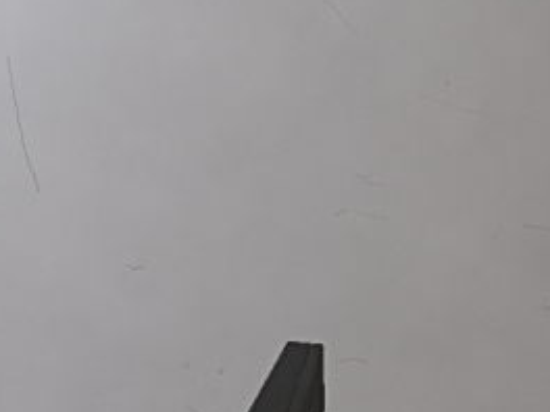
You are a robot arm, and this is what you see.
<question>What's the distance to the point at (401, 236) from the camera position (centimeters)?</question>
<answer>24.6 centimeters</answer>
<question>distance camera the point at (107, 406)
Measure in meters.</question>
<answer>0.294 meters</answer>
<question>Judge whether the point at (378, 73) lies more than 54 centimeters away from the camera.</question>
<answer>no</answer>
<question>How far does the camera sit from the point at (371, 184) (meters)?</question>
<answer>0.242 meters</answer>
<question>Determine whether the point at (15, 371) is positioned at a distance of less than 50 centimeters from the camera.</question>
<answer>yes</answer>
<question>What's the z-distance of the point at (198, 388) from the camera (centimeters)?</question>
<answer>28.3 centimeters</answer>
